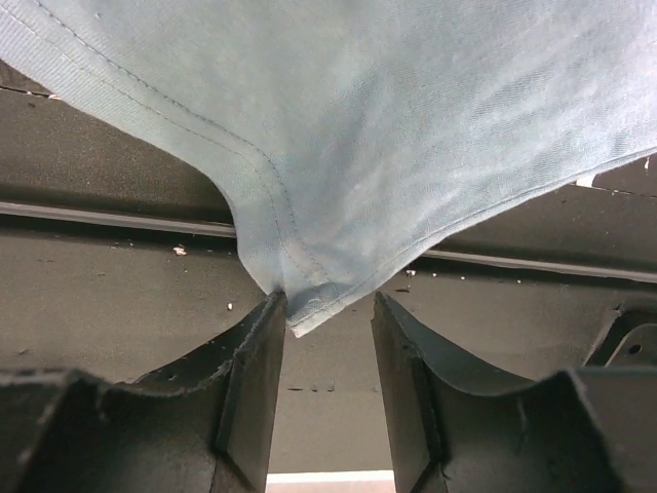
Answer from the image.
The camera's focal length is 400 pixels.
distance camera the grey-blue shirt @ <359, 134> 4.9 inches.
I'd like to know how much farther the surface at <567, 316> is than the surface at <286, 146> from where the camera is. 2.1 inches.
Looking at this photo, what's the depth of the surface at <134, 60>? 3.7 inches.
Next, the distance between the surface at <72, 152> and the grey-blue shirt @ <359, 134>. 3.5 inches.
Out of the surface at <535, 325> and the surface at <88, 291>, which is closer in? The surface at <88, 291>.
